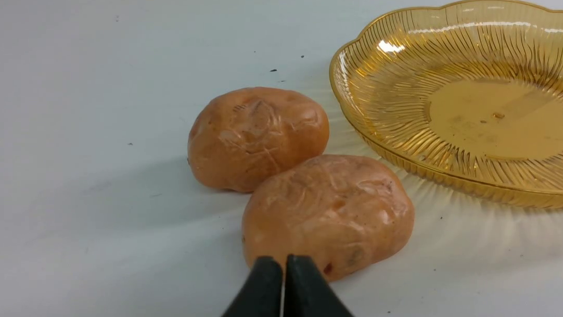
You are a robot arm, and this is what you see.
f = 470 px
> Between the spot at (4, 205) and the spot at (347, 47), what's closest to the camera?
the spot at (4, 205)
> Between the spot at (453, 49) and the spot at (190, 223), what's closest to the camera?
the spot at (190, 223)
> Between the spot at (22, 110) and the spot at (503, 244), what's closest to the camera?
the spot at (503, 244)
